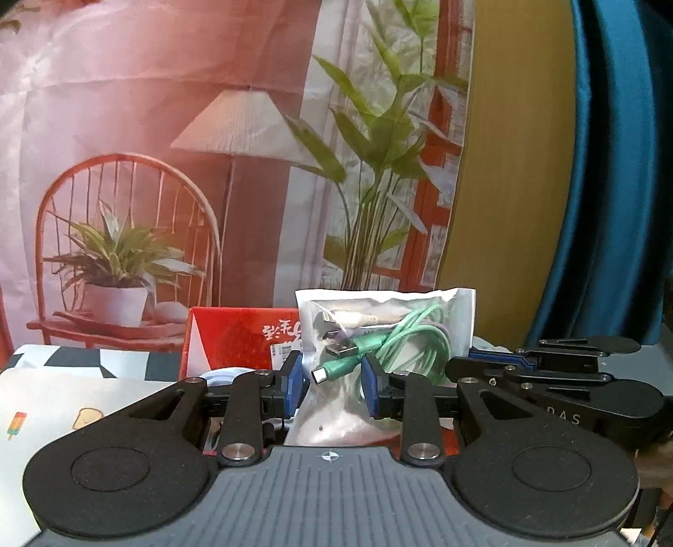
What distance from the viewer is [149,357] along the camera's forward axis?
0.428 metres

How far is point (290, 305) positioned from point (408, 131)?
1.400 feet

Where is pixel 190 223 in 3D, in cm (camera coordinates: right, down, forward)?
(-24.9, -10.0, 50.4)

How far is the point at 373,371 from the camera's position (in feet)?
0.378

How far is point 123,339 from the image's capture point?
1.715ft

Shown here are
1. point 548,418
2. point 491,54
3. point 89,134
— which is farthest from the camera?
point 491,54

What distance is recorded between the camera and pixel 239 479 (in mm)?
49

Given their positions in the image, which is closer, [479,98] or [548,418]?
[548,418]

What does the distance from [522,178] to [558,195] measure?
0.165 m

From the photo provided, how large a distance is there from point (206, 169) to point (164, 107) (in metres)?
0.141

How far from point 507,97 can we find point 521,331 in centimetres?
64.1

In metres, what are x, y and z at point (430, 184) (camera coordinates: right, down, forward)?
(0.213, -0.207, 0.623)

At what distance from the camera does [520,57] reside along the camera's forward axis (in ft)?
1.802

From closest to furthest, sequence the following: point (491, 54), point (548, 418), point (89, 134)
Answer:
point (548, 418), point (89, 134), point (491, 54)

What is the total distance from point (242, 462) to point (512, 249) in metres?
0.866

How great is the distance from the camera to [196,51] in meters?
0.389

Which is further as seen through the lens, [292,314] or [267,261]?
[267,261]

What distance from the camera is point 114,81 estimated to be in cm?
35.5

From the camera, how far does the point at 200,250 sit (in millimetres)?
526

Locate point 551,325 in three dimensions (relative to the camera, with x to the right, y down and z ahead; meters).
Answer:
(0.552, 0.112, 0.633)

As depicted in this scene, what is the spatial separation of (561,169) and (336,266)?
28.57 inches

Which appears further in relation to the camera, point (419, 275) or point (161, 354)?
point (419, 275)

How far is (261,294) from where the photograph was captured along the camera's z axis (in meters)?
0.593
